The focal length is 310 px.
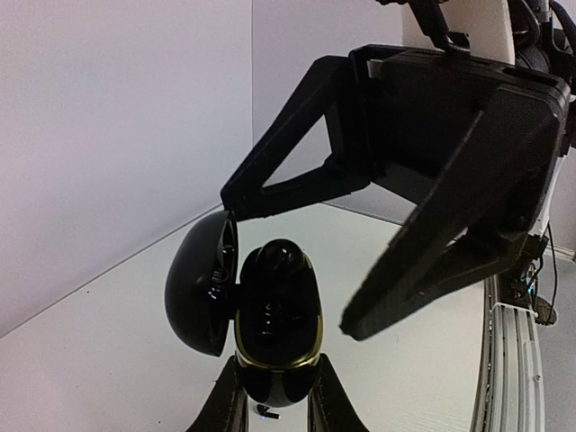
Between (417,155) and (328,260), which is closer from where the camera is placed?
(417,155)

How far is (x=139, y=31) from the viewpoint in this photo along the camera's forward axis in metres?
0.504

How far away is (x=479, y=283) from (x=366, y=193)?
0.395 m

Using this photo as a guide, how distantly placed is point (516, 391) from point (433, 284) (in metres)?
0.452

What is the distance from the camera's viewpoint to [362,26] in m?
0.657

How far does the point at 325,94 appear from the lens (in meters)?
0.118

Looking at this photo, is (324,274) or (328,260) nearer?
(324,274)

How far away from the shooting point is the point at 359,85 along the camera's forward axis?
0.417ft

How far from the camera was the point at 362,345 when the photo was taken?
431 mm

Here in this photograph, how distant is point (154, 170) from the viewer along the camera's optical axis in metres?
0.661

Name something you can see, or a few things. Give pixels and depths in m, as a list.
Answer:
- glossy black charging case (274, 334): 0.082 m
- lid (193, 288): 0.079 m

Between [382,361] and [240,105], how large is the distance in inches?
30.06

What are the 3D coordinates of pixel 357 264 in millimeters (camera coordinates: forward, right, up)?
(620, 164, -111)

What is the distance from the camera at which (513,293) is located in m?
0.479

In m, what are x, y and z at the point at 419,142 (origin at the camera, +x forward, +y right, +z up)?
(0.113, 0.057, 0.028)

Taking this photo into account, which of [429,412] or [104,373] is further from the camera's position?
[104,373]

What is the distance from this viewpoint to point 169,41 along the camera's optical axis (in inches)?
22.80

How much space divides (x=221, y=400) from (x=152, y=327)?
1.502 ft
